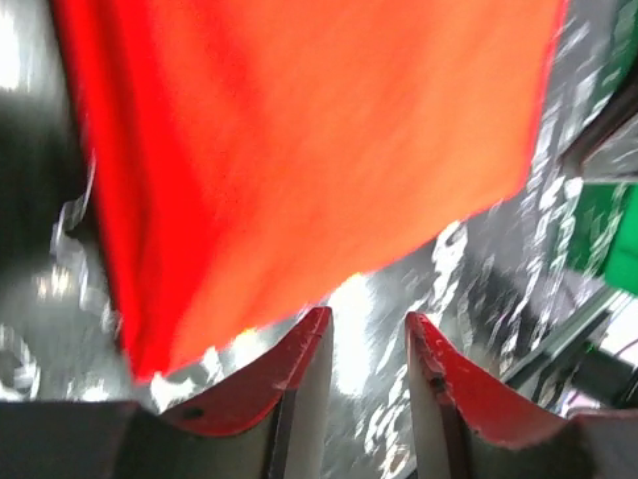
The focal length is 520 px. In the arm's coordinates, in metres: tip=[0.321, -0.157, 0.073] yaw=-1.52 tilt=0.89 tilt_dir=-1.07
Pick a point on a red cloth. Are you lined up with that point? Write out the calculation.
Red cloth: pixel (301, 102)
Going straight down, the gripper lands at: (265, 264)
Offset right in the image ≈ 0.018 m
Offset up in the image ≈ 0.052 m
Image right, in the arm's axes = (cos(yaw), sin(yaw)) = (cos(-1.52), sin(-1.52)) = (0.051, -0.999)
Image up, in the arm's axes = (-sin(yaw), cos(yaw)) = (0.999, 0.051)
Move = offset right * image right + offset up * image up = 0.018 * (0.051, -0.999) + 0.052 * (0.999, 0.051) = (0.053, -0.015) m
New position = tip + move = (0.321, -0.157) + (0.053, -0.015) = (0.374, -0.172) m
Distance to move = sqrt(0.053^2 + (-0.015)^2) = 0.055 m
Lined up (within 0.02 m)? 0.055 >= 0.02, so no
